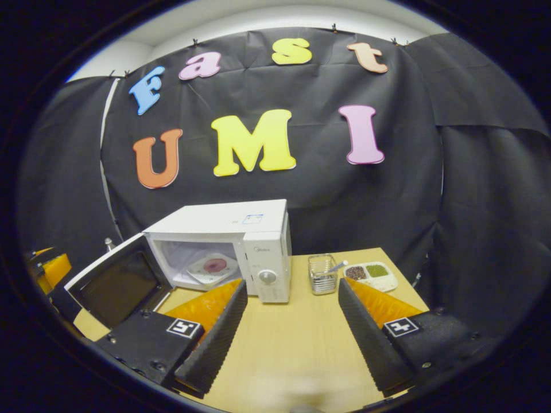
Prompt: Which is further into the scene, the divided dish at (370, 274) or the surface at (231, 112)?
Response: the surface at (231, 112)

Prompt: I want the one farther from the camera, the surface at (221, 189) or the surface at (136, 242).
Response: the surface at (221, 189)

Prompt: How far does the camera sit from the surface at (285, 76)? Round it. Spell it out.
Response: sixty-five centimetres

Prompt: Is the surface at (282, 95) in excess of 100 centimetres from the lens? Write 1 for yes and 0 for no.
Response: 0

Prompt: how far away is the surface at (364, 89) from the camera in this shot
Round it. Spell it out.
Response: sixty-two centimetres

